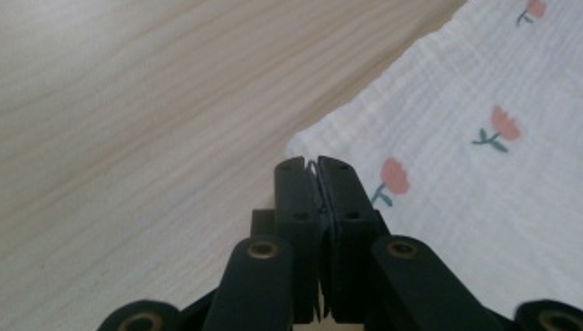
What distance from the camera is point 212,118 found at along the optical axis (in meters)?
0.150

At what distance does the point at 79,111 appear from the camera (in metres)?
0.138

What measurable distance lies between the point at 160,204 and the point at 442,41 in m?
0.164

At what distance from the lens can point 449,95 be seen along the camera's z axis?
0.183 metres

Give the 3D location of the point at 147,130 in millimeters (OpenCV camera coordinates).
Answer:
(-54, -13, 140)

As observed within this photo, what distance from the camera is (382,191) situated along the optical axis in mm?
145

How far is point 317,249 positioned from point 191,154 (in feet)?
0.254

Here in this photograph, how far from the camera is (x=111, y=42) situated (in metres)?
0.157

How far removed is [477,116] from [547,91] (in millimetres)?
53

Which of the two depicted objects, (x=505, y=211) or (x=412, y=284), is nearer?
(x=412, y=284)

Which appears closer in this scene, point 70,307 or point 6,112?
point 70,307

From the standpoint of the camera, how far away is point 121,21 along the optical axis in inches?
6.42

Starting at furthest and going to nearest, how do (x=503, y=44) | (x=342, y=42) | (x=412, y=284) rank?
(x=503, y=44) > (x=342, y=42) > (x=412, y=284)

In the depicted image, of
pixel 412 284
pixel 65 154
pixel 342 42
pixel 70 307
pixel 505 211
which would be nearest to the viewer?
pixel 412 284

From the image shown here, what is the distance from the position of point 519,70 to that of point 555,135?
1.58 inches

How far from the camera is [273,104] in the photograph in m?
0.160

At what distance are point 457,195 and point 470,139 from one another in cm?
3.0

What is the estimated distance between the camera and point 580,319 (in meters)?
0.057

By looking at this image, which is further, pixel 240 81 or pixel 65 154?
pixel 240 81

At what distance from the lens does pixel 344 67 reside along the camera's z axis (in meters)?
0.180

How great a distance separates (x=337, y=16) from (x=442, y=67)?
59mm

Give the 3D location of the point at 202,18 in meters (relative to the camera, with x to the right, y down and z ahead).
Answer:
(-0.042, -0.069, 0.175)

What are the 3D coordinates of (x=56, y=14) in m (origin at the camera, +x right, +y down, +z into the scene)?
(-0.101, -0.065, 0.157)
